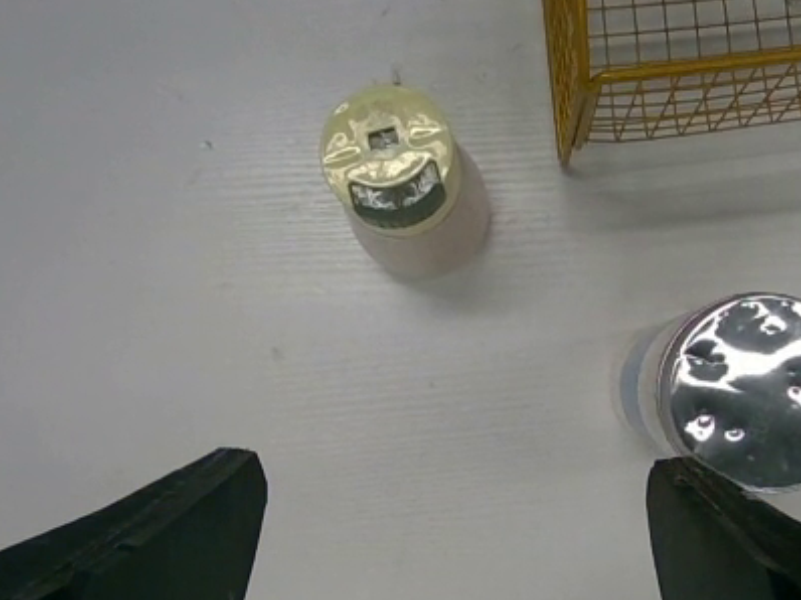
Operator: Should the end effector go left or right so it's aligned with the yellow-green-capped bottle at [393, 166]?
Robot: Left, that's it.
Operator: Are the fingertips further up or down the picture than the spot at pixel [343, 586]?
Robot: The fingertips are further up in the picture.
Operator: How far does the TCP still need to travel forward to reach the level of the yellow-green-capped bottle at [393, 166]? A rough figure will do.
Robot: I'd say 14 centimeters.
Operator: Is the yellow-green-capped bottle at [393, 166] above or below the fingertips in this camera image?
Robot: In the camera image, the yellow-green-capped bottle at [393, 166] is above the fingertips.
